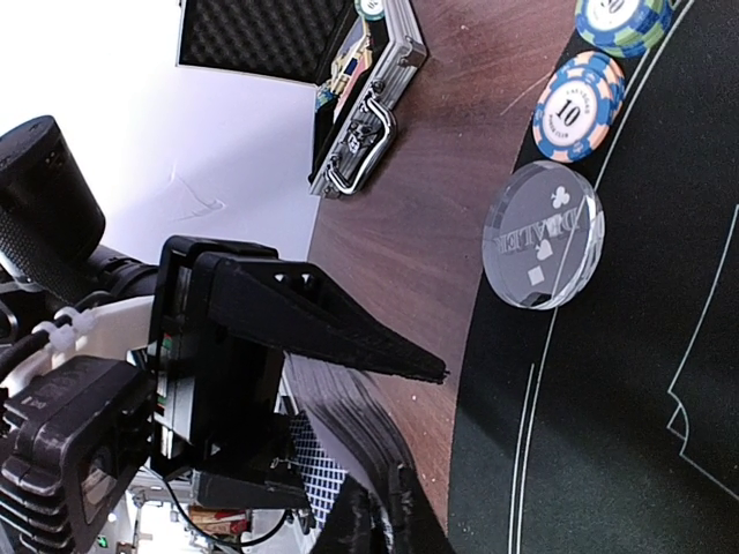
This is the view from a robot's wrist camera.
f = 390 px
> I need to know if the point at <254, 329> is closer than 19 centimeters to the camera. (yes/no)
Yes
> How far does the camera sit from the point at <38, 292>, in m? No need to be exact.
0.15 meters
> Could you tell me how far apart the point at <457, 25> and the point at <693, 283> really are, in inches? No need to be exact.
9 inches
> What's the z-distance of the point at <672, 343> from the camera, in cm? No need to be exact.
9 centimeters
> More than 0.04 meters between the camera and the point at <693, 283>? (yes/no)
Yes
